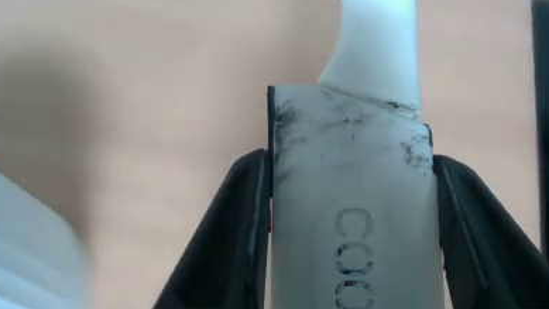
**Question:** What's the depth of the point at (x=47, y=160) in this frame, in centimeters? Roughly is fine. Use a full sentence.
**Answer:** The range from the camera to the point at (x=47, y=160) is 40 centimeters.

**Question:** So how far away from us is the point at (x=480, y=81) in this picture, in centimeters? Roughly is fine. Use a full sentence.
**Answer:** The camera is separated from the point at (x=480, y=81) by 40 centimeters.

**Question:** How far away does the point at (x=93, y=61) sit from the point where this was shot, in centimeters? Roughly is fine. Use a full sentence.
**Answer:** Measured from the camera, the point at (x=93, y=61) is 45 centimeters away.

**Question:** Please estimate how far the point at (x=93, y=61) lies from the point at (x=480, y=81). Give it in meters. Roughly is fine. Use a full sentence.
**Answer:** The segment joining the point at (x=93, y=61) and the point at (x=480, y=81) has a length of 0.35 meters.

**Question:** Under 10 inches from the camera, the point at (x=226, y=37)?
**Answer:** no

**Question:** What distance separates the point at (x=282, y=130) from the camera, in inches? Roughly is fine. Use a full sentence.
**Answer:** From where the picture was taken, the point at (x=282, y=130) is about 5 inches away.

